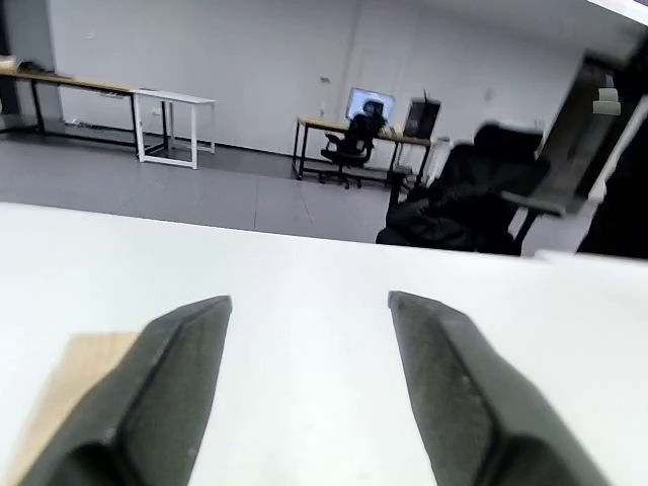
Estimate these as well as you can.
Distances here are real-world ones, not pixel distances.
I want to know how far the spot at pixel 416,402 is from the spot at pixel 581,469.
1.5 inches.

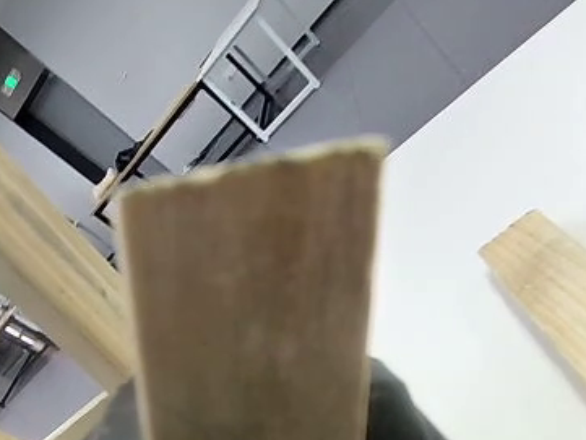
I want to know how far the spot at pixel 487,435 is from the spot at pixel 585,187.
5.8 inches.

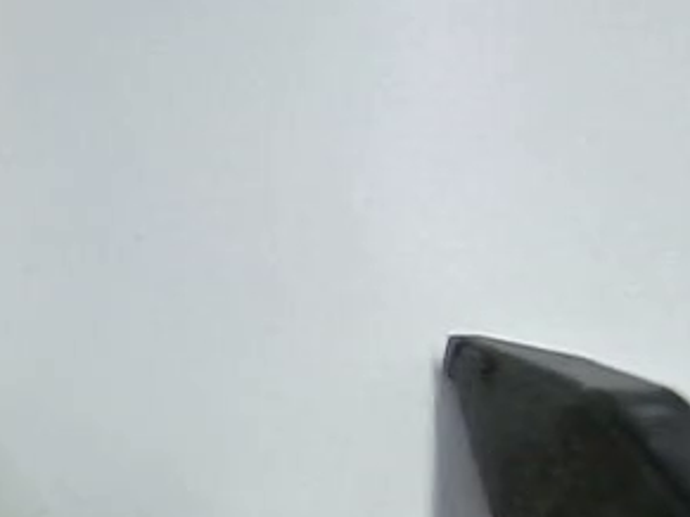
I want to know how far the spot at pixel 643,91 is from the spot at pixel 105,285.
3.8 inches.

